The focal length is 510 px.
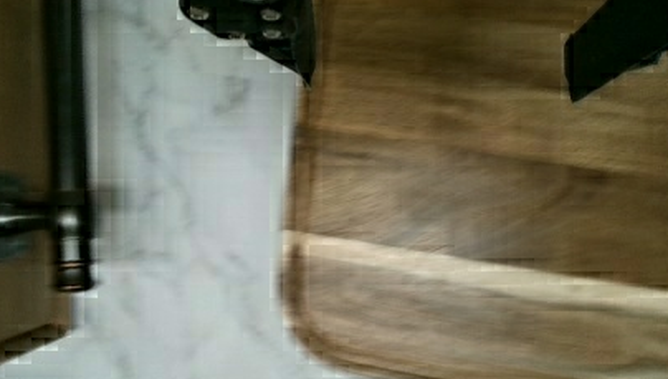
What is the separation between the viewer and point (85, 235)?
28.1 centimetres

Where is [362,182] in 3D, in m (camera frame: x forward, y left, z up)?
(0.336, -0.019, 0.004)

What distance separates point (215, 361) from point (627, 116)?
317 mm

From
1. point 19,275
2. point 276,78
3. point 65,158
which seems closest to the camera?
point 65,158

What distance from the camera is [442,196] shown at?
33.2 centimetres

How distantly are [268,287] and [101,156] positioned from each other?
15.1cm

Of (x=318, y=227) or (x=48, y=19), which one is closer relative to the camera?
(x=48, y=19)

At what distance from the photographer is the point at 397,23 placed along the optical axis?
337mm

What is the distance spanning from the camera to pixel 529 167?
32.8cm

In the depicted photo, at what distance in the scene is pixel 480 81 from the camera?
0.332 m

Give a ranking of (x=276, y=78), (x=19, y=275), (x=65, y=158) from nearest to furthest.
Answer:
1. (x=65, y=158)
2. (x=19, y=275)
3. (x=276, y=78)

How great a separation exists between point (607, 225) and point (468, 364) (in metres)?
0.125

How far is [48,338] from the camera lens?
0.333 metres

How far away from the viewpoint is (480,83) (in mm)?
332

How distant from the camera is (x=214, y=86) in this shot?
35.9 centimetres

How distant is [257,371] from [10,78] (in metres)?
0.245

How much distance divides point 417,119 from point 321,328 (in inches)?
5.95

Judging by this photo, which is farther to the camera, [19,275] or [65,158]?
[19,275]

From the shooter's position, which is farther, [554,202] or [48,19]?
[554,202]

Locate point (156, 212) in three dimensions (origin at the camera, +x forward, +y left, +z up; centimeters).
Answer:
(36.1, 12.5, -1.6)

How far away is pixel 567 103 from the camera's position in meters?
0.327

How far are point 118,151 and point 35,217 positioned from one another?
0.302 ft

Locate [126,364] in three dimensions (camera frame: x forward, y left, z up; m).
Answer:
(0.362, 0.146, -0.123)
